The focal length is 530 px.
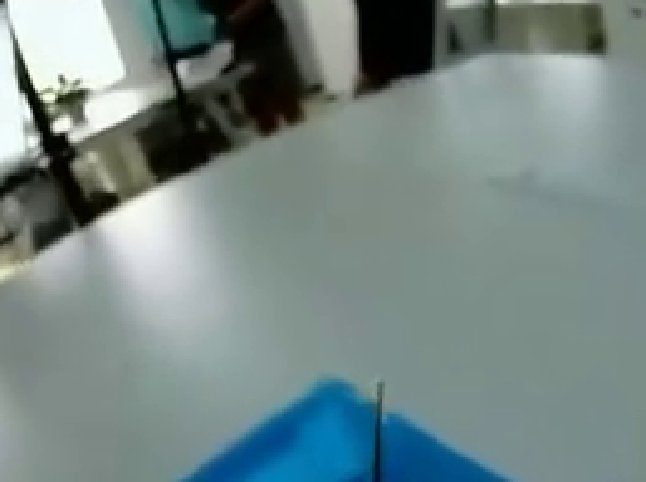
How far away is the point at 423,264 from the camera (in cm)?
37.4

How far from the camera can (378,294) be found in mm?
356

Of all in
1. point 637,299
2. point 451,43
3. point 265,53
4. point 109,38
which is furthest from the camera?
point 109,38

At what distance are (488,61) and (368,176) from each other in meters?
0.63

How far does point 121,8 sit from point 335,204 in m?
3.99

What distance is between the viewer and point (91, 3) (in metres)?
3.57

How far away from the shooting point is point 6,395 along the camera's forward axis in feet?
1.21

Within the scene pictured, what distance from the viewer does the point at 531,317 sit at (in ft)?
0.95

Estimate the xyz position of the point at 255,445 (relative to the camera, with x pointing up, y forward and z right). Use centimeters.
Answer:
(-7.6, 18.8, -2.6)

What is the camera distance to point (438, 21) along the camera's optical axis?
152.3 centimetres

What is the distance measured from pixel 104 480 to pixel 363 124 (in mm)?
621

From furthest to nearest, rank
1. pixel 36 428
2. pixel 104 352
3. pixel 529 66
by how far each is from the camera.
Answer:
pixel 529 66, pixel 104 352, pixel 36 428

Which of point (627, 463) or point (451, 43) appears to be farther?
point (451, 43)

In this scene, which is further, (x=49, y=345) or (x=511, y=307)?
(x=49, y=345)

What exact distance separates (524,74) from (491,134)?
34.6cm

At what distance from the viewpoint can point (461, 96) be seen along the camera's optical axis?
79.2 centimetres

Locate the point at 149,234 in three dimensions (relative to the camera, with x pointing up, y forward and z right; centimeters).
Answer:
(1.0, 59.3, -20.0)

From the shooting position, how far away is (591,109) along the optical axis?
0.61m

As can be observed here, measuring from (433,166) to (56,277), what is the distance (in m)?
0.44

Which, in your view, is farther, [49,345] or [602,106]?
[602,106]

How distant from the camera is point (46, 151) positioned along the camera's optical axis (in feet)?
2.54

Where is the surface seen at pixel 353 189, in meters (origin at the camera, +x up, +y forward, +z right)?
(0.052, 0.541, 0.030)

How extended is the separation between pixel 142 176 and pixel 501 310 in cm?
277.8
